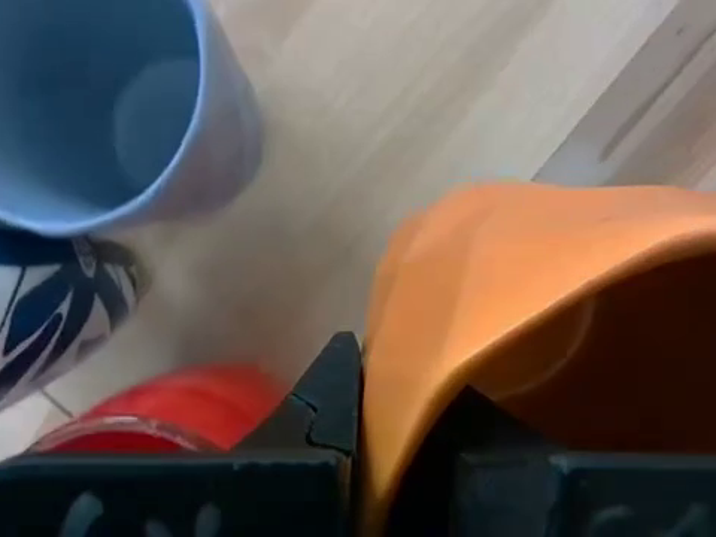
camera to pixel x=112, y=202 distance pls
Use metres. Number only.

0.182

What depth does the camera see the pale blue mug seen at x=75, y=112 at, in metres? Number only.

0.179

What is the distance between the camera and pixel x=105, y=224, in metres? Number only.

0.128

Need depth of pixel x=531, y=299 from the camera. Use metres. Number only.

0.065

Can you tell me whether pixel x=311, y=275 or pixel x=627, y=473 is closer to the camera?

pixel x=627, y=473

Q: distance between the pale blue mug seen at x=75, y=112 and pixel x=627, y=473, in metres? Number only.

0.206

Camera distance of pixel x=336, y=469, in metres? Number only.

0.036

